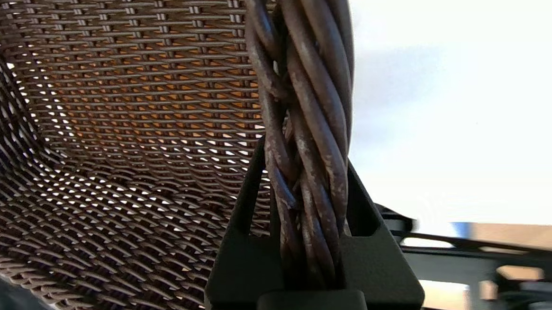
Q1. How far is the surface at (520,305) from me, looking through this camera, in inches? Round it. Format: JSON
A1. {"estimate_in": 13}

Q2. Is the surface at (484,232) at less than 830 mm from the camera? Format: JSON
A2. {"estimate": true}

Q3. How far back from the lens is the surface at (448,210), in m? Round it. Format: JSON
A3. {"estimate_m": 0.34}

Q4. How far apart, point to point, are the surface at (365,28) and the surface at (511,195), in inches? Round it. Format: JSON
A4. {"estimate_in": 9}

